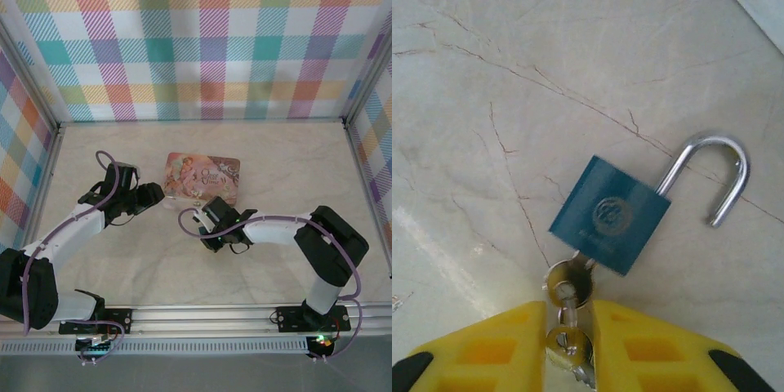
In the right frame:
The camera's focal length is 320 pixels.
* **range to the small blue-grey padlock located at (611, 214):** 8.6 cm.
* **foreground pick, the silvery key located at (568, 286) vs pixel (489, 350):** Pixel (489, 350).
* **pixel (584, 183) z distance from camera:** 8.7 cm.
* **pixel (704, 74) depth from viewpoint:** 9.3 cm.
